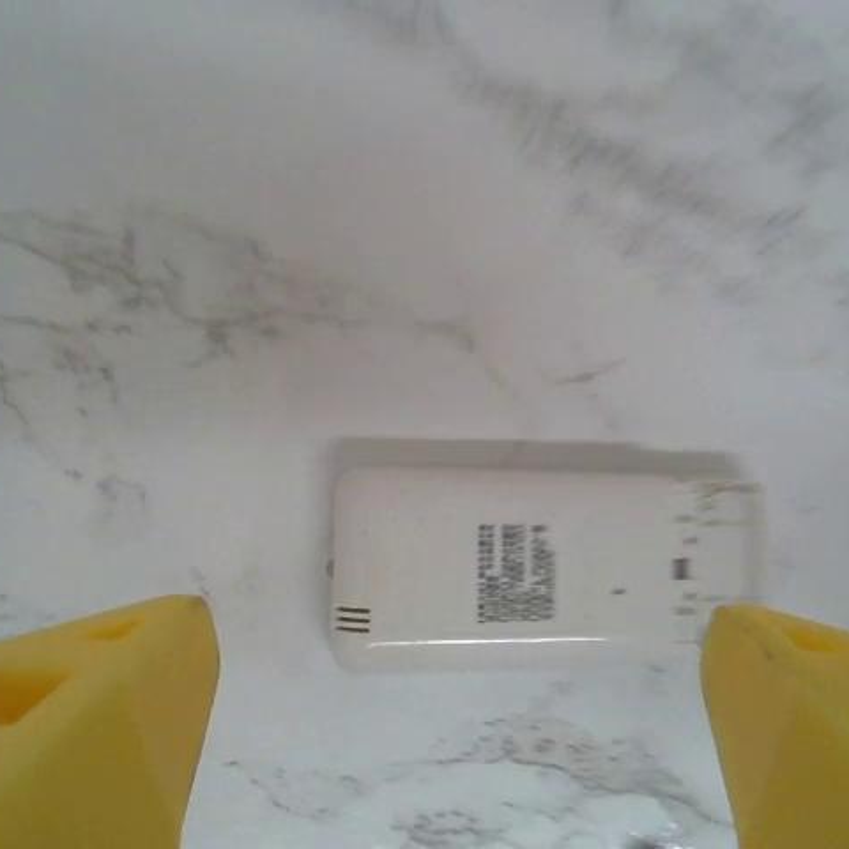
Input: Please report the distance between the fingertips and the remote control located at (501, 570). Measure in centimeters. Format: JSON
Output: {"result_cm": 8.7}
